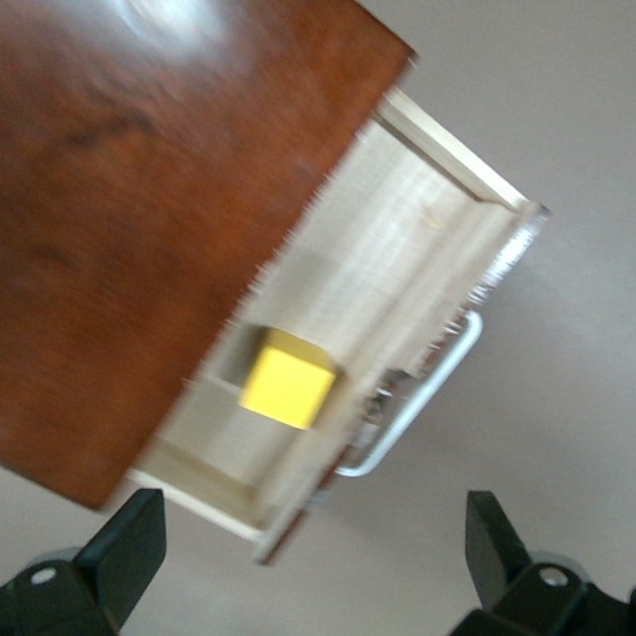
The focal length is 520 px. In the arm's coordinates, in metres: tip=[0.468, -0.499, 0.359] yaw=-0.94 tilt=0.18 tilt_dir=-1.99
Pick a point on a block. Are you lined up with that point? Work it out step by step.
Block: pixel (289, 380)
Going straight down, the gripper lands at: (304, 325)
Error right in the image: about -0.012 m
Error up in the image: about -0.026 m
Image right, in the arm's axes = (cos(yaw), sin(yaw)) = (cos(-0.94), sin(-0.94)) = (0.590, -0.808)
Image up, in the arm's axes = (-sin(yaw), cos(yaw)) = (0.808, 0.590)
Move = error right * image right + error up * image up = -0.012 * (0.590, -0.808) + (-0.026) * (0.808, 0.590) = (-0.028, -0.006) m
New position = tip + move = (0.468, -0.499) + (-0.028, -0.006) = (0.440, -0.505) m
Length of the move = sqrt((-0.028)^2 + (-0.006)^2) = 0.029 m
Lined up (within 0.02 m)? 0.029 >= 0.02, so no
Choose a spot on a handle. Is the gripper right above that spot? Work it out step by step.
Handle: pixel (415, 398)
Going straight down, the gripper lands at: (304, 325)
Error right in the image: about 0.076 m
Error up in the image: about -0.040 m
Image right, in the arm's axes = (cos(yaw), sin(yaw)) = (cos(-0.94), sin(-0.94)) = (0.590, -0.808)
Image up, in the arm's axes = (-sin(yaw), cos(yaw)) = (0.808, 0.590)
Move = error right * image right + error up * image up = 0.076 * (0.590, -0.808) + (-0.040) * (0.808, 0.590) = (0.013, -0.085) m
New position = tip + move = (0.468, -0.499) + (0.013, -0.085) = (0.481, -0.584) m
Length of the move = sqrt(0.013^2 + (-0.085)^2) = 0.086 m
Lined up (within 0.02 m)? 0.086 >= 0.02, so no
